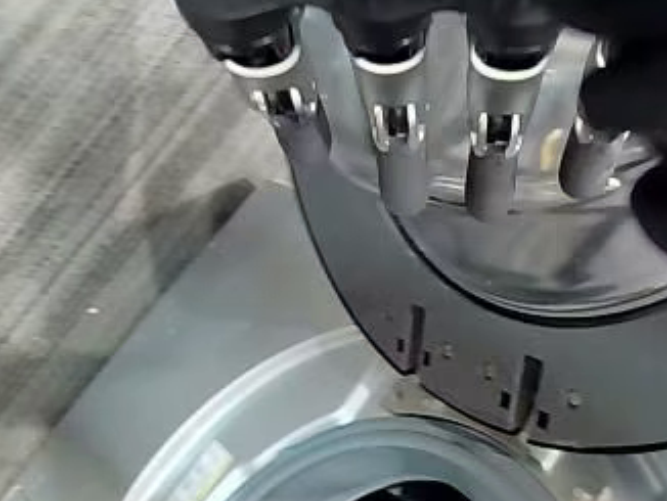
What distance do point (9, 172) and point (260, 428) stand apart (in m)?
0.296

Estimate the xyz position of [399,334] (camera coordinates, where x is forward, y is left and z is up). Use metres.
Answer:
(0.368, -0.039, -0.050)

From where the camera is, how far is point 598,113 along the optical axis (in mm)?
64

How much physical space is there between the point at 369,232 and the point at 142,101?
0.302 metres

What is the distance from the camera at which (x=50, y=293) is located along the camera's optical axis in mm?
599

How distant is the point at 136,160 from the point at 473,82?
50.6 centimetres

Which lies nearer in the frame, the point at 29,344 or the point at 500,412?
the point at 500,412

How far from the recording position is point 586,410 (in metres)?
0.264

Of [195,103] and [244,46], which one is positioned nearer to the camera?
[244,46]

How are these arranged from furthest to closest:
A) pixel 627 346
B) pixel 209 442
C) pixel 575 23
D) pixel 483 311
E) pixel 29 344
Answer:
1. pixel 29 344
2. pixel 209 442
3. pixel 483 311
4. pixel 627 346
5. pixel 575 23

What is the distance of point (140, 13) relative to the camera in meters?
0.588

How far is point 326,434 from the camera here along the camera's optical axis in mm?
421

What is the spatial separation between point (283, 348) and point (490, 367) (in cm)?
18.8

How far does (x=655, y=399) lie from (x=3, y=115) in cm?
52.5

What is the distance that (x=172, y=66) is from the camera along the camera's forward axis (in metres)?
0.606

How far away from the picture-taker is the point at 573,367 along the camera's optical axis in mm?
269

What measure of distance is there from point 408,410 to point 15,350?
14.79 inches

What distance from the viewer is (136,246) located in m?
0.620

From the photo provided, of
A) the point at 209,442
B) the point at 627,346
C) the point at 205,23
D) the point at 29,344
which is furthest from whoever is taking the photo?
the point at 29,344

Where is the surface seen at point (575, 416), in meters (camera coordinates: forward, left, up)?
(0.268, -0.109, -0.075)

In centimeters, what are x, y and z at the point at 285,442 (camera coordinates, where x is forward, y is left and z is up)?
(43.6, 3.3, -13.3)

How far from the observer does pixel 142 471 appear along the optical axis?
48.0 cm

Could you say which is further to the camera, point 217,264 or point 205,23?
point 217,264
